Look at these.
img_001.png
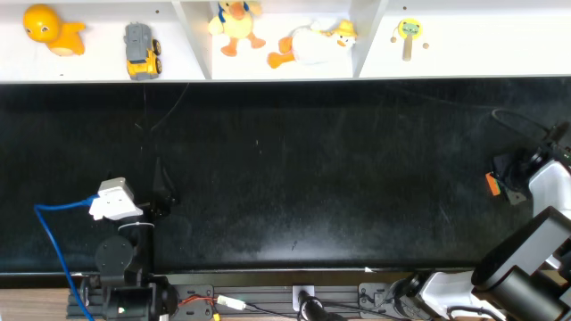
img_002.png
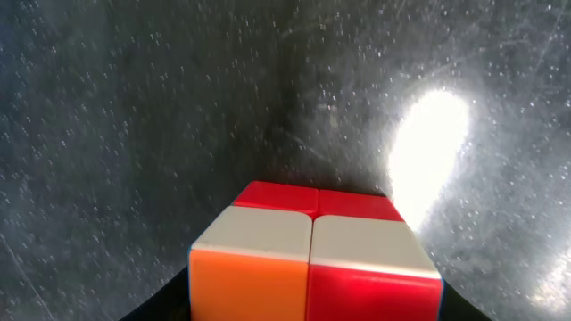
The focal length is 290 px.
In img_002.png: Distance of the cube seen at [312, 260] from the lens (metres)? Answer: 0.062 metres
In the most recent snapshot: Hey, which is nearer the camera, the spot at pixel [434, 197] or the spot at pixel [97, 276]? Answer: the spot at pixel [434, 197]
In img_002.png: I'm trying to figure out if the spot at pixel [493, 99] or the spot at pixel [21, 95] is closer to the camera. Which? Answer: the spot at pixel [493, 99]
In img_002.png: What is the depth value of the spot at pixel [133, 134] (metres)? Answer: 0.114 metres
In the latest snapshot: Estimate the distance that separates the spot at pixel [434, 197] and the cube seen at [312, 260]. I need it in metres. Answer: 0.063 metres
